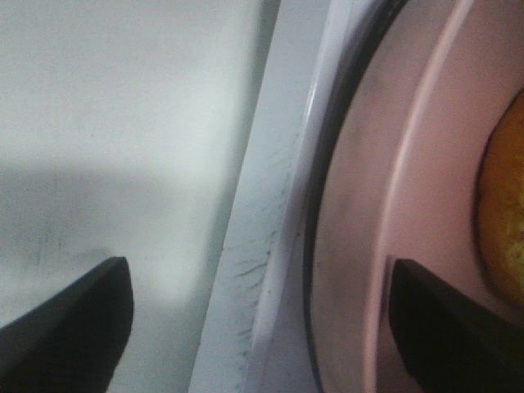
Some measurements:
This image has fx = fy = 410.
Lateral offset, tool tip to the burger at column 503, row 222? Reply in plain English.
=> 0.086 metres right to line up with the burger at column 503, row 222.
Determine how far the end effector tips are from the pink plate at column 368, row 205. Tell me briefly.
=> About 0.048 metres.
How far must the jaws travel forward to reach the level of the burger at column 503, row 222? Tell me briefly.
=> Something like 0.027 metres.
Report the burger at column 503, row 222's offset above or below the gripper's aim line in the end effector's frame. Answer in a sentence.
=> That's 0.007 metres up, gripper frame.
